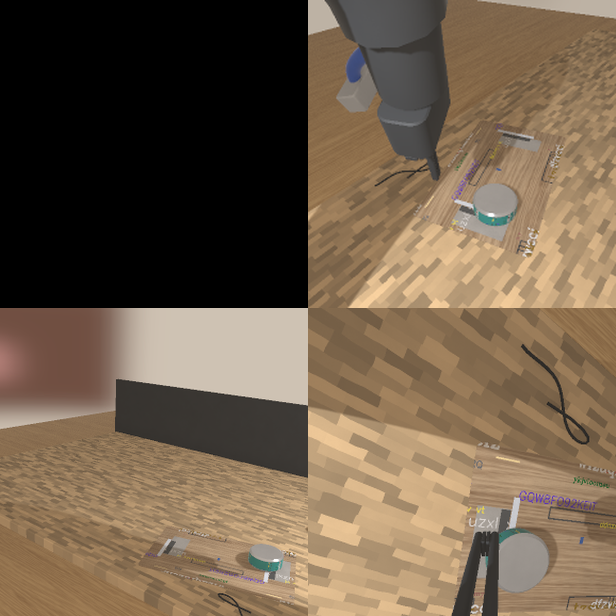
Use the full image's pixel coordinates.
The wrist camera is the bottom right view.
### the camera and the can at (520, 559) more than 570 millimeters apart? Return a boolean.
false

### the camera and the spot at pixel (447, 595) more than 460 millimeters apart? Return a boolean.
false

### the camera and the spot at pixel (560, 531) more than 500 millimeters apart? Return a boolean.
false

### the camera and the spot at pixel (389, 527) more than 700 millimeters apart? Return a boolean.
false

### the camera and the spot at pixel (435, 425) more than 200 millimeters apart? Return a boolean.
true

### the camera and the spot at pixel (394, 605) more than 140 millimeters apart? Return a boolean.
true

